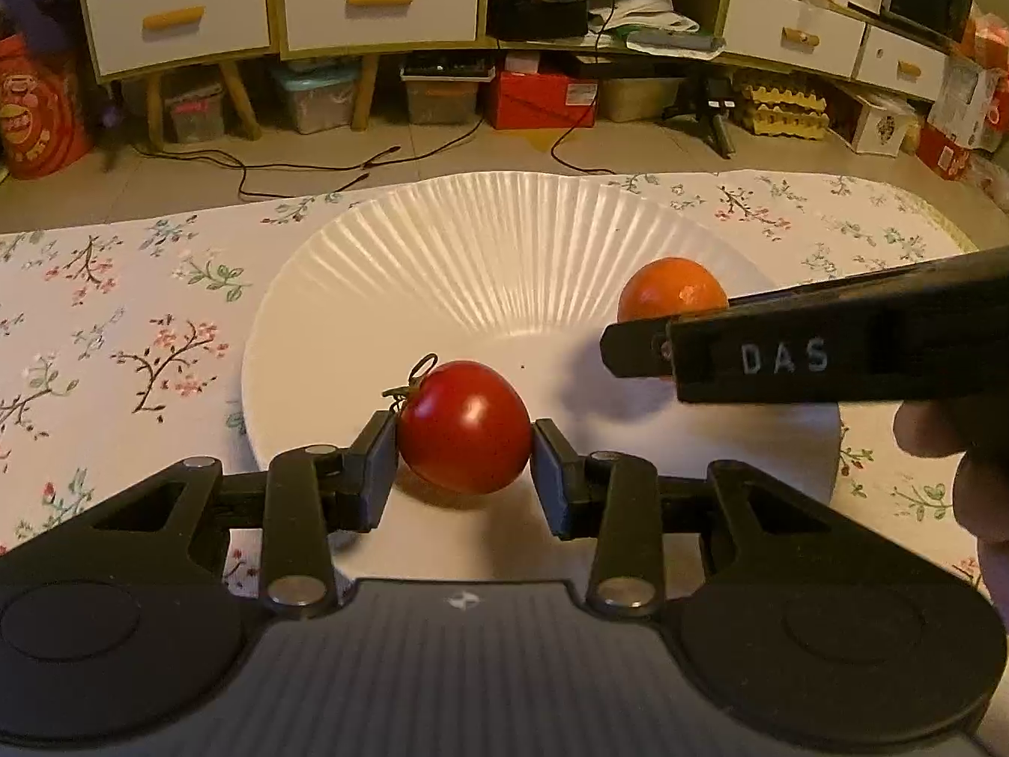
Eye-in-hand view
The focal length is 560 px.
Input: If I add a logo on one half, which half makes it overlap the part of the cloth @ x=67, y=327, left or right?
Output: left
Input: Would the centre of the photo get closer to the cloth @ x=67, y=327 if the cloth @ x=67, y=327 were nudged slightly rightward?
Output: yes
